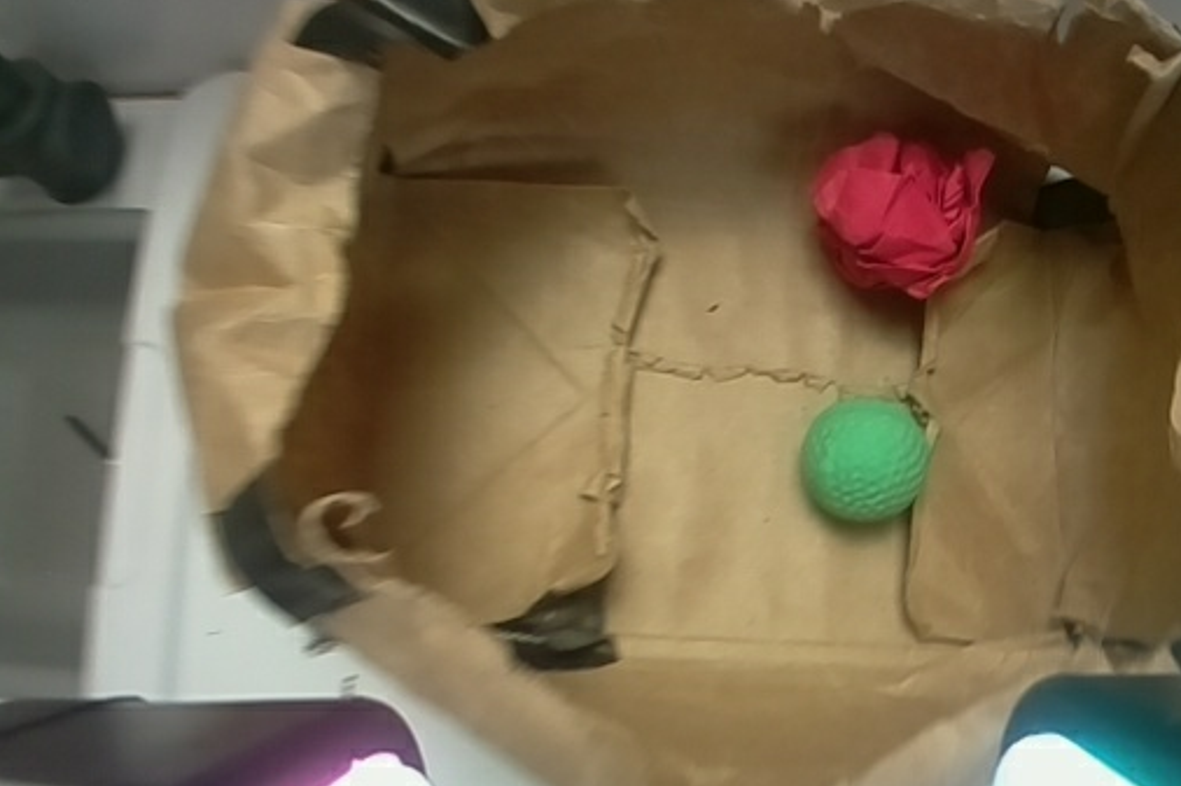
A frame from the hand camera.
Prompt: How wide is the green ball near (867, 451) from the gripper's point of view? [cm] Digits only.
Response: 3.9

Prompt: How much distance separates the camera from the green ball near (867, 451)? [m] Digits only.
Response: 0.234

